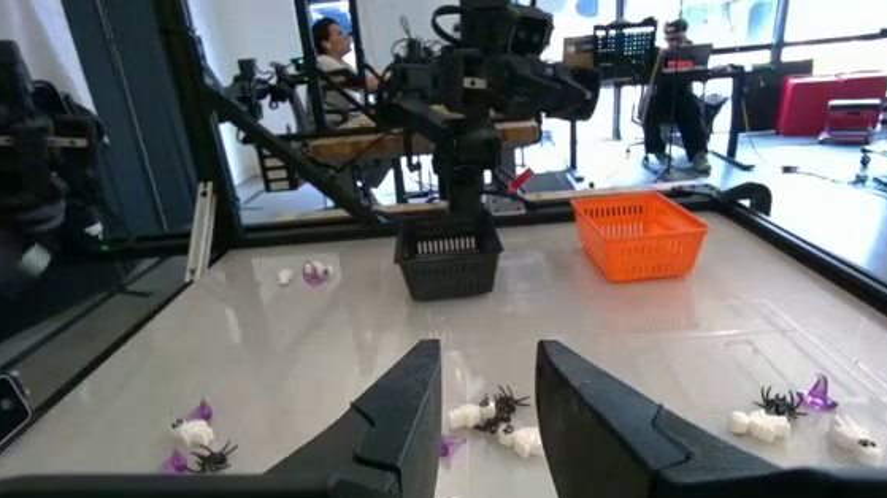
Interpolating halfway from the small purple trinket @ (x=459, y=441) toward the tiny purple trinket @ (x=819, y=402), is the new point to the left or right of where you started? right
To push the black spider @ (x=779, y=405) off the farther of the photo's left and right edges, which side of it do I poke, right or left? right
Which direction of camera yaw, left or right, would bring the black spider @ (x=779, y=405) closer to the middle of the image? right
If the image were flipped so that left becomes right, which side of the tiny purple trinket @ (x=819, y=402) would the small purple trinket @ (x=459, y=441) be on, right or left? right
